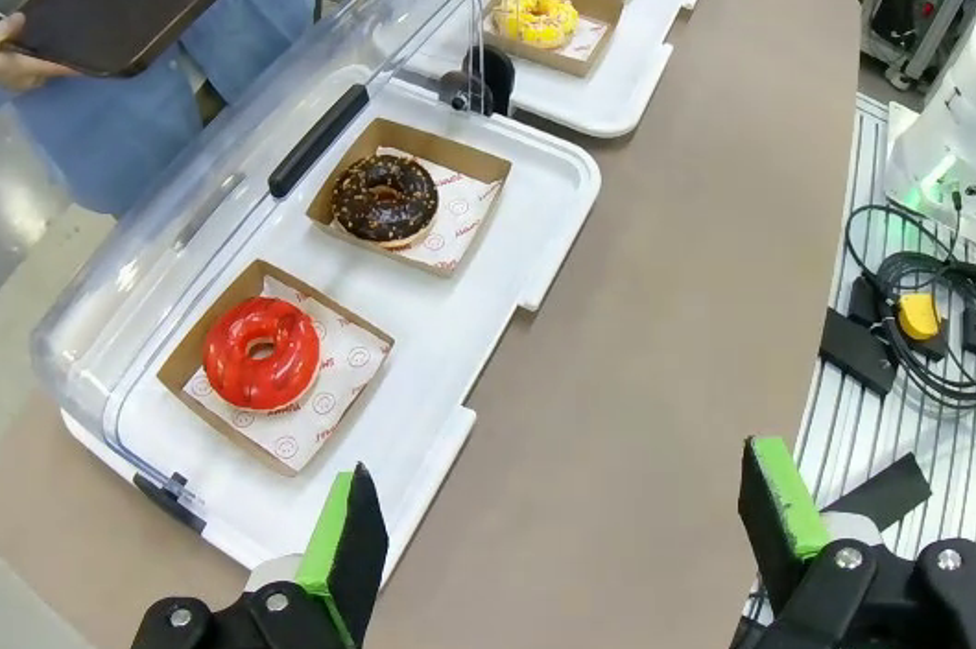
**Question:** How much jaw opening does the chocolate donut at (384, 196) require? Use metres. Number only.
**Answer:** 0.092

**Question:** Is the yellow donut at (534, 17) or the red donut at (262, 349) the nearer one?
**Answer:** red donut

